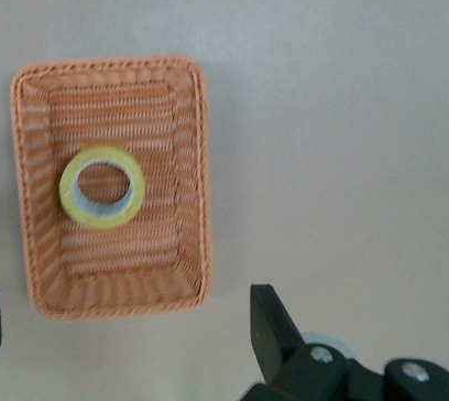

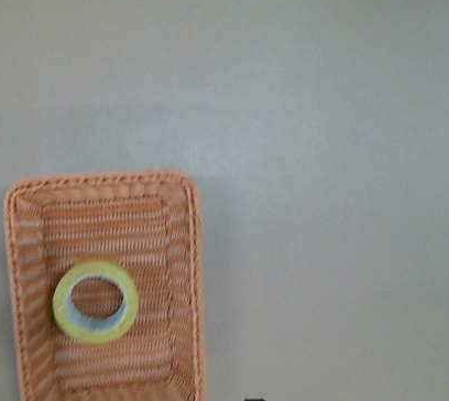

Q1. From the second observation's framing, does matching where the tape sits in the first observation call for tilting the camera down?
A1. yes

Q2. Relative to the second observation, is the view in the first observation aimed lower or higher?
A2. lower

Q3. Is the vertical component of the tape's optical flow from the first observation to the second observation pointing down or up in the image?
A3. down

